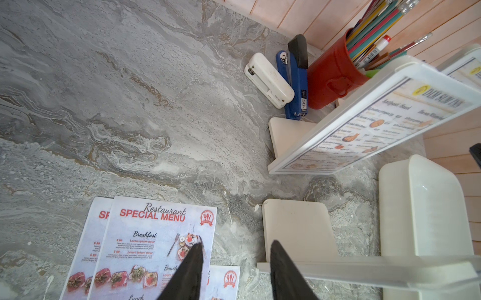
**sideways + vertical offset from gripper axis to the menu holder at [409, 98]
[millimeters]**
The sideways and vertical offset from the gripper's axis to the menu holder at [409, 98] is 171 mm to the right and 59 mm up.

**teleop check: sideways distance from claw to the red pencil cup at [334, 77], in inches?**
To be in line with the red pencil cup at [334, 77], the fingertips should slide 6.9 in to the right.

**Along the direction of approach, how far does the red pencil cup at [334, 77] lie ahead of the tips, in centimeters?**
The axial distance from the jaws to the red pencil cup at [334, 77] is 26.4 cm.

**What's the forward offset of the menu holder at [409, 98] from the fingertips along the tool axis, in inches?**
Along the tool axis, the menu holder at [409, 98] sits beyond the tool tip by 4.3 in.

